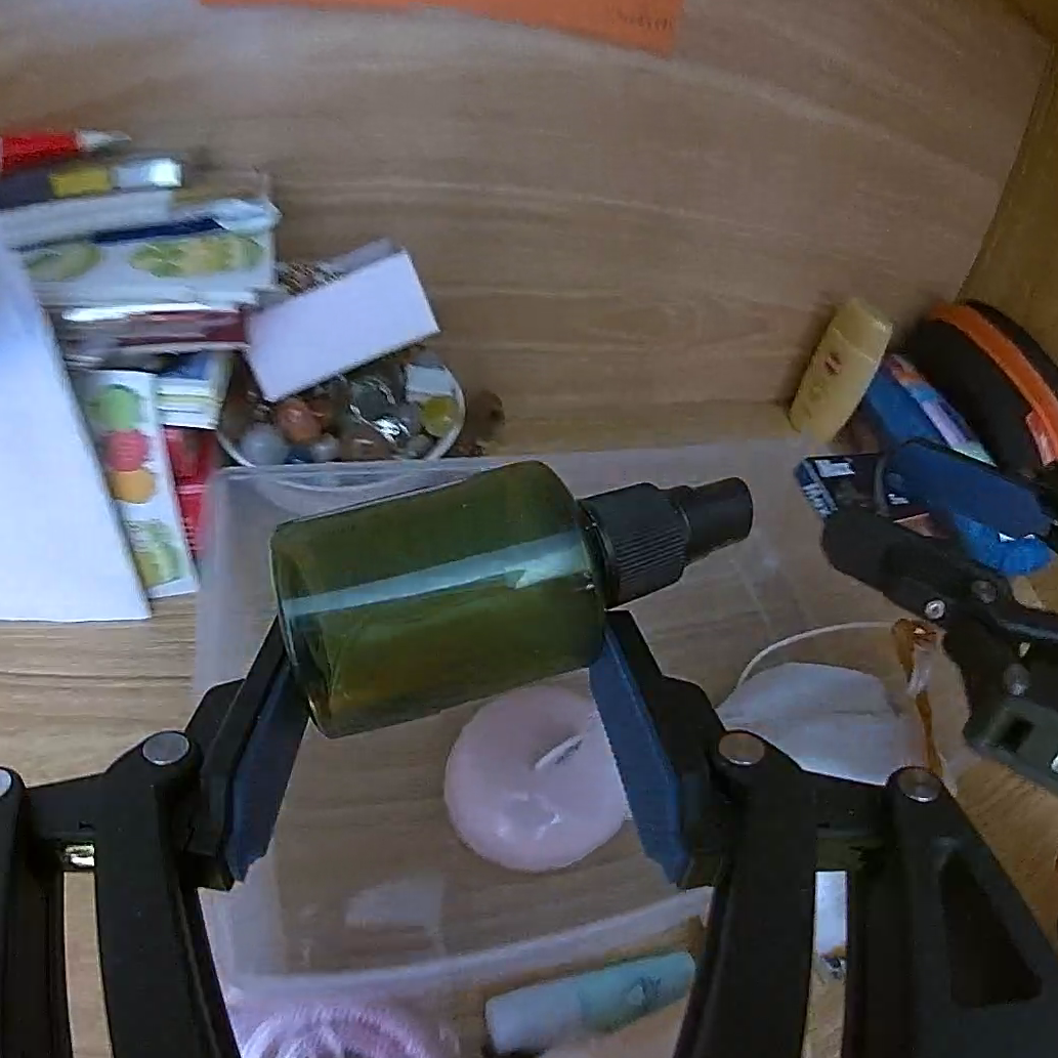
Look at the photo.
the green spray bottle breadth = 1.5 inches
